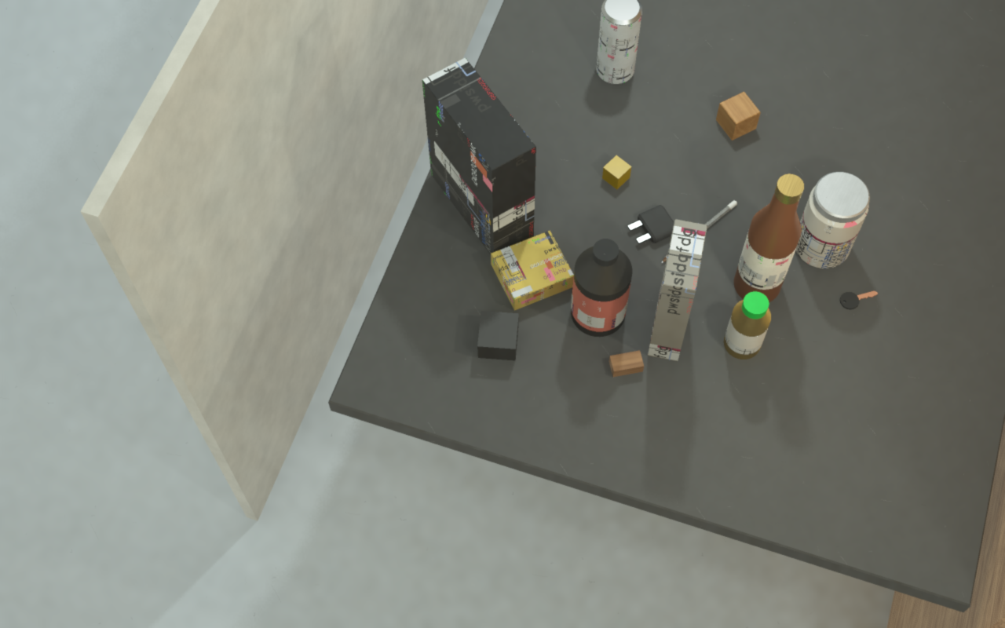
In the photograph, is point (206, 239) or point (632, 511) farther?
point (632, 511)

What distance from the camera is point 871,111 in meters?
1.829

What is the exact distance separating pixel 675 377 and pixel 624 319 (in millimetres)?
100

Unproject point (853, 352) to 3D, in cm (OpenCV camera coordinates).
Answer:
(43.6, 4.8, 166.2)

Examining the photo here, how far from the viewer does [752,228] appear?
1581mm

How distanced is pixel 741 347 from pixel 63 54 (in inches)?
65.12

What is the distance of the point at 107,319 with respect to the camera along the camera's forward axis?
2389mm

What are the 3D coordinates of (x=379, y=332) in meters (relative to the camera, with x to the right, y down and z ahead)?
(-0.154, 0.023, 1.679)

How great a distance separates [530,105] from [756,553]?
0.849 m

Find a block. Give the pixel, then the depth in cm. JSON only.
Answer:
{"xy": [498, 335], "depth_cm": 163.9}

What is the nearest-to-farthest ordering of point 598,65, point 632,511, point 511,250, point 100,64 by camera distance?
1. point 511,250
2. point 598,65
3. point 632,511
4. point 100,64

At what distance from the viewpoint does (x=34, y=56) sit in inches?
104.77

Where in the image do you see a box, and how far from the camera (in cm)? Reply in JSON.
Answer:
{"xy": [532, 270], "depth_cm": 168.3}

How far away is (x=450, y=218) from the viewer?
1755mm

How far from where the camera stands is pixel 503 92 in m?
1.849

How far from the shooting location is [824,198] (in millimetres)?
1617

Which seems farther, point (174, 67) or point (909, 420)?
point (909, 420)

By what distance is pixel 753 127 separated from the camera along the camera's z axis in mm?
1809

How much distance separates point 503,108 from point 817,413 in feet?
1.735
